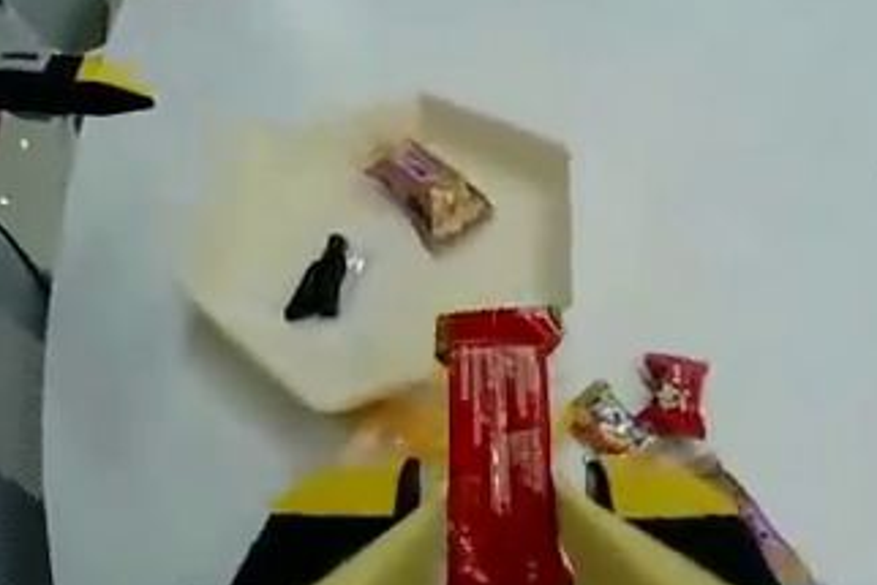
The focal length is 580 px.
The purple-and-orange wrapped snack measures 0.038 meters across.
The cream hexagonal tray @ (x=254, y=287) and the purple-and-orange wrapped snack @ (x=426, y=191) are 0.108 meters apart.
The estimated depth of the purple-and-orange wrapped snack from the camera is 0.310 meters.
